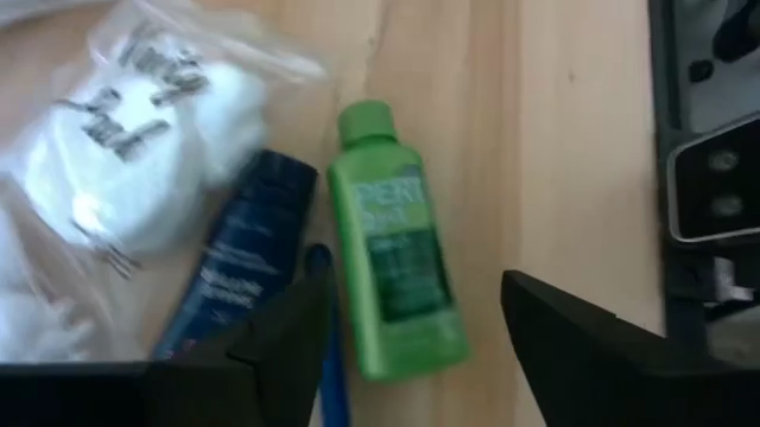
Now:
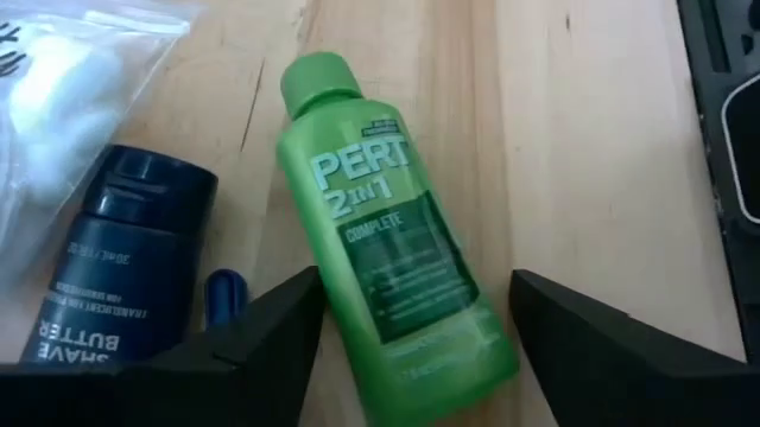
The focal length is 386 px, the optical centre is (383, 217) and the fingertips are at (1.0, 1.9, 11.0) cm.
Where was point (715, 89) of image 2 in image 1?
[668, 141]
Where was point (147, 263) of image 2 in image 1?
[274, 234]
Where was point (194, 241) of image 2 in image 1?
[301, 219]
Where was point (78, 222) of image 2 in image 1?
[233, 201]
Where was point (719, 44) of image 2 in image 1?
[675, 100]
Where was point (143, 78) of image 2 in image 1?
[281, 100]
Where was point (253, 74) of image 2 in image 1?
[333, 87]
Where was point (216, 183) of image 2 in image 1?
[318, 177]
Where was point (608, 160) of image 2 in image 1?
[591, 185]
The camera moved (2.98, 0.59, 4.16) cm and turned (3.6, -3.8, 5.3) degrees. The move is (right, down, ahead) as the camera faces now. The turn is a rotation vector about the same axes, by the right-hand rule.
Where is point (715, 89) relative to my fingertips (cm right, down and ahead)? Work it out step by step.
In image 1: (668, 141)
Lens distortion: small
With the camera's turn undone = (668, 141) rotated by (-3.6, 3.8, -5.3) degrees = (698, 134)
Shift in y = 134 - 89 = 45 px
Pixels from centre = 134 - 217 = -83 px
Depth = (focal length * move down - pixels from centre * move ahead) / shift = (386 * 0.59 - (-83) * 4.16) / 45 = (227.74 - (-345.28)) / 45 = 573.02 / 45 = 12.7 cm
Right of the camera ~ 11.1 cm
Down from the camera ~ -4.3 cm
Offset = (right, down, depth) - fingertips = (11.1, -4.3, 12.7) - (1.0, 1.9, 11.0) = (10.1, -6.2, 1.7) cm
Would the fingertips close on that exact spot? no
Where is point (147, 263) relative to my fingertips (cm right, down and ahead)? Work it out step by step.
In image 1: (274, 234)
Lens distortion: small
With the camera's turn undone = (274, 234) rotated by (-3.6, 3.8, -5.3) degrees = (304, 267)
Shift in x = 304 - 147 = 157 px
Pixels from centre = 304 - 383 = -79 px
Depth = (focal length * move right - pixels from centre * move ahead) / shift = (386 * 2.98 - (-79) * 4.16) / 157 = (1150.28 - (-328.64)) / 157 = 1478.92 / 157 = 9.4 cm
Right of the camera = (x - centre x) * depth / focal length = (147 - 383) * 9.4 / 386 = -5.7 cm
Down from the camera = (y - centre y) * depth / focal length = (263 - 217) * 9.4 / 386 = 1.1 cm
Offset = (right, down, depth) - fingertips = (-5.7, 1.1, 9.4) - (1.0, 1.9, 11.0) = (-6.7, -0.8, -1.6) cm
Would the fingertips close on that exact spot? no
